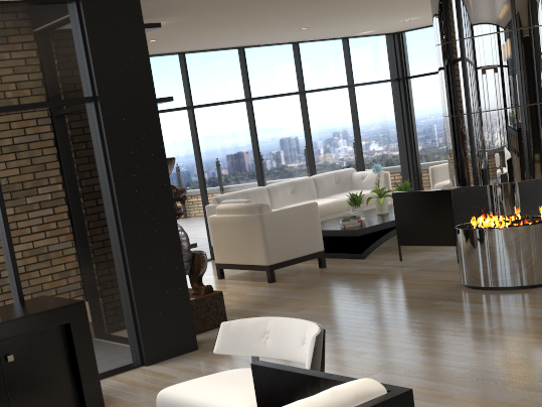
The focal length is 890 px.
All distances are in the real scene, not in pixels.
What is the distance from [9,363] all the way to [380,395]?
10.6ft

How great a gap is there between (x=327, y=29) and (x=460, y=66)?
4.72 metres

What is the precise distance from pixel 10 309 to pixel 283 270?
4896 millimetres

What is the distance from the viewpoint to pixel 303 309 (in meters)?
7.91

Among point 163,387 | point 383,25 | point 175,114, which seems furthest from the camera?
point 383,25

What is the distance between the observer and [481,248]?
24.8 feet

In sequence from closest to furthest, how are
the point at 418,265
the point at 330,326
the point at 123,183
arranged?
1. the point at 123,183
2. the point at 330,326
3. the point at 418,265

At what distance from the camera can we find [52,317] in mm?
5471

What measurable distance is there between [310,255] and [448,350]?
3993mm

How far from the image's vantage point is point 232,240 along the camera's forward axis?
989cm

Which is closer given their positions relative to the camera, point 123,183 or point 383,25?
point 123,183

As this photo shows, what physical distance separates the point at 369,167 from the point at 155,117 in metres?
7.53

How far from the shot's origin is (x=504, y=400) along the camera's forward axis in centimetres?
480

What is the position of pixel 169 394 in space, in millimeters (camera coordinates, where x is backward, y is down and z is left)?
(-4346, 949, 507)

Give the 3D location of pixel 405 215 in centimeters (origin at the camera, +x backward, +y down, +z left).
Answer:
(-950, 13, -142)

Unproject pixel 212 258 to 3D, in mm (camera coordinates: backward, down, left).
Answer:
(-11967, 742, 789)

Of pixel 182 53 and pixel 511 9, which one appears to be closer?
pixel 511 9

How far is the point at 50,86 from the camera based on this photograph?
251 inches

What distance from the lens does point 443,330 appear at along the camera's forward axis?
6.46 metres

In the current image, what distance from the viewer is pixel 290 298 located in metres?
8.50

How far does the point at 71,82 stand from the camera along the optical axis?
6477mm

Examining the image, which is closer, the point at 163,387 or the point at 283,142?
the point at 163,387

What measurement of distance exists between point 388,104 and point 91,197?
8.42 m
